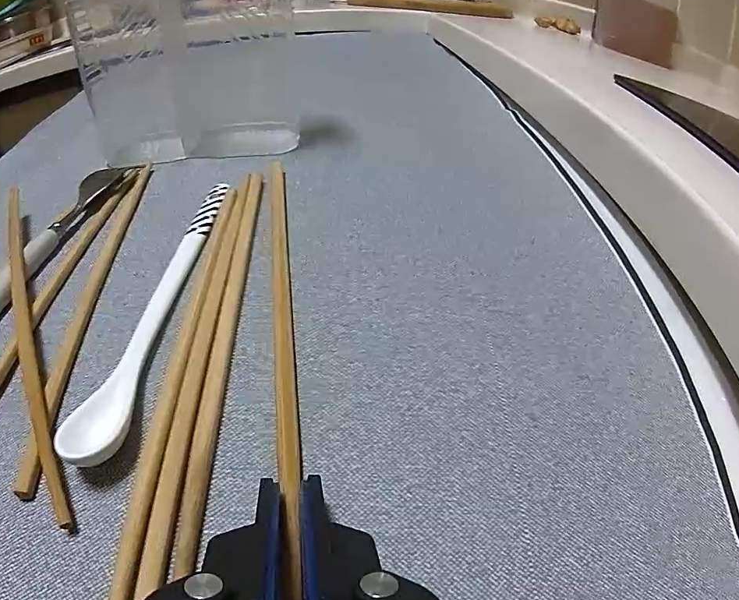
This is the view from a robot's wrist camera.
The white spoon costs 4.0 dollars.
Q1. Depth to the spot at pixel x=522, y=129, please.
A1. Roughly 0.346 m from the viewpoint.

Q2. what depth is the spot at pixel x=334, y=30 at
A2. Close to 0.668 m.

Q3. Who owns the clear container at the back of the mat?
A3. I can't tell from the photo who owns the clear container.

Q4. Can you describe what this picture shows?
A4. A black gripper holds a wooden chopstick over a grey cloth surface, with more chopsticks, a white spoon, a metal utensil with a light handle and a clear container nearby.

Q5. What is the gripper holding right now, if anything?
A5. A wooden chopstick

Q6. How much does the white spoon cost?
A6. The white spoon costs 4.0 dollars.

